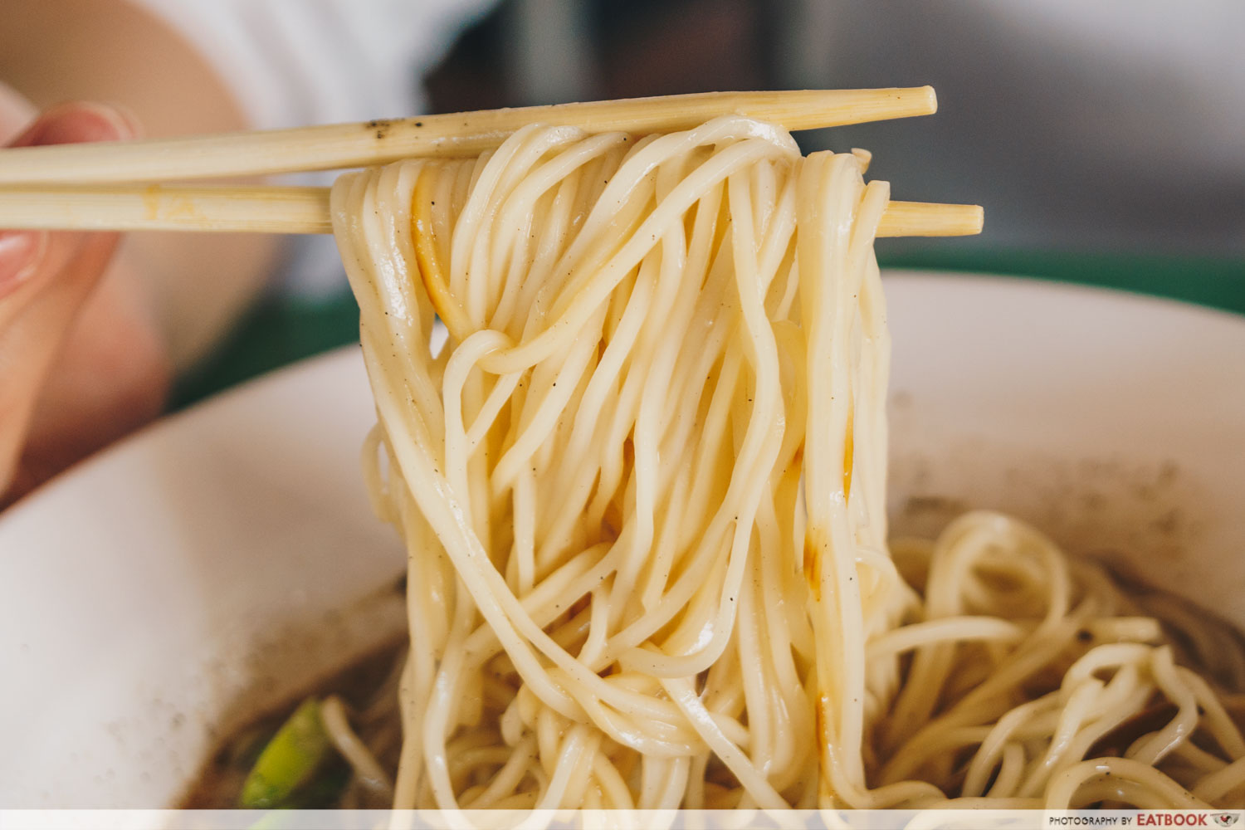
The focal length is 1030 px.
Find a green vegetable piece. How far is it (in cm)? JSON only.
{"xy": [288, 759], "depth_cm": 15.6}
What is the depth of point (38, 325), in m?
0.164
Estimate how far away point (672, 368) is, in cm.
12.0
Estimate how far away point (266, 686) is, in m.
0.170
